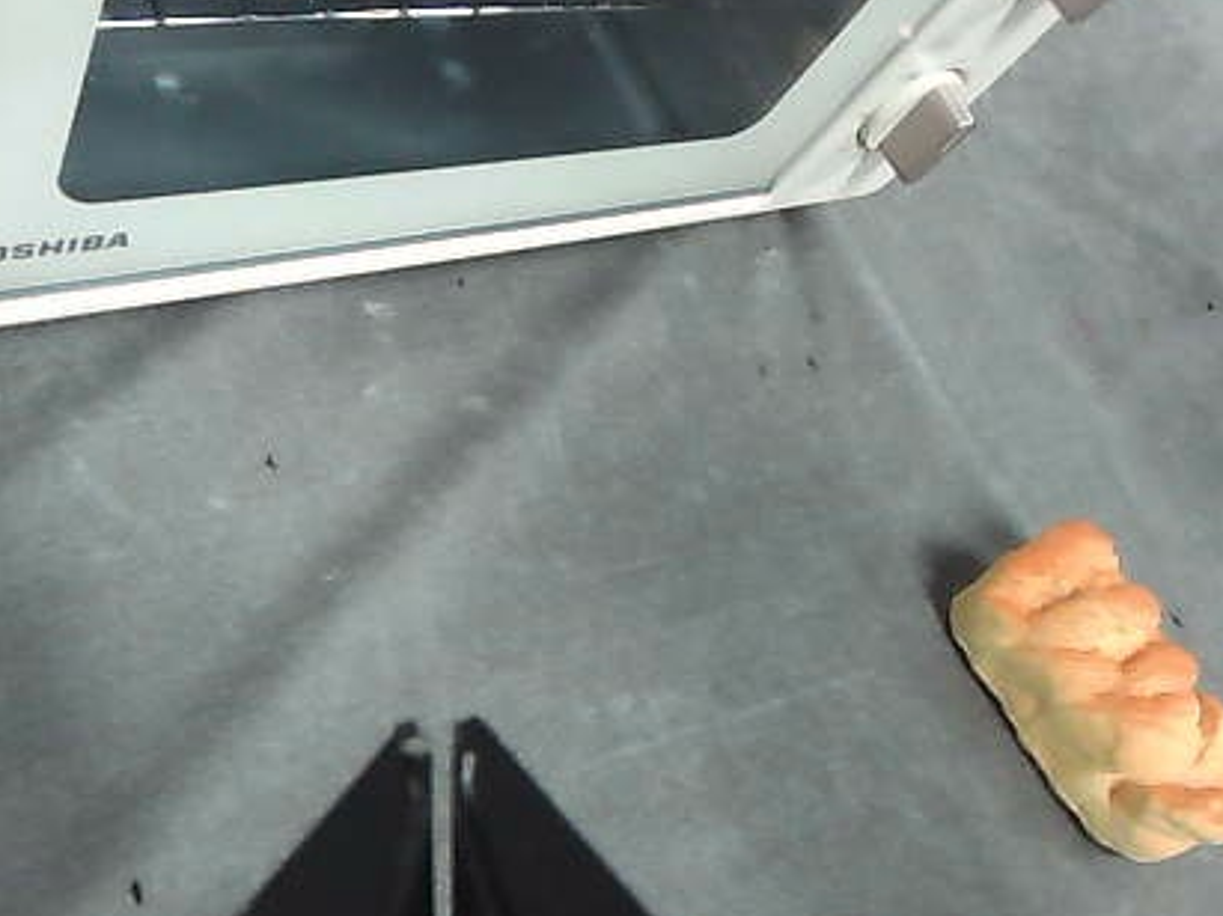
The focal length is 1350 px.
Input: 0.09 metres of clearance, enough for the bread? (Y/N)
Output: Y
